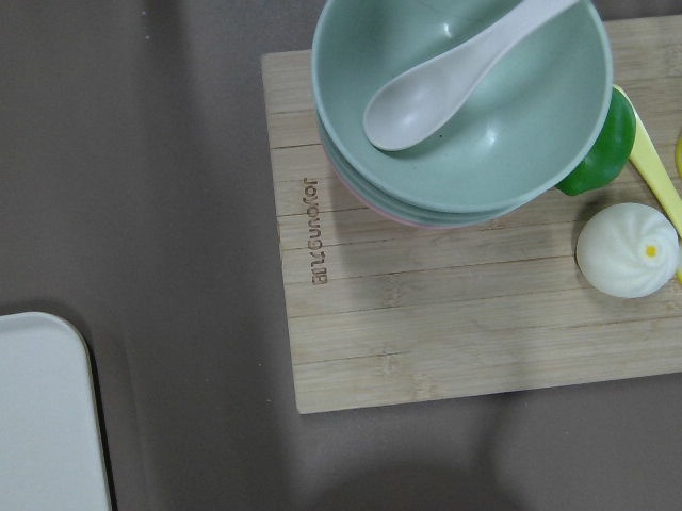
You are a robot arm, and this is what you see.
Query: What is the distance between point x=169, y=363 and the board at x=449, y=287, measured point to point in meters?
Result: 0.195 metres
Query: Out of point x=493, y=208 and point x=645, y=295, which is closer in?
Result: point x=493, y=208
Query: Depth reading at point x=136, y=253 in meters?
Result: 0.335 metres
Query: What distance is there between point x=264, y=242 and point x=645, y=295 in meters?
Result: 0.256 metres
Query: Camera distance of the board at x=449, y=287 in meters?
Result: 0.323 metres
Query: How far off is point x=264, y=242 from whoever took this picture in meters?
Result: 0.337 metres
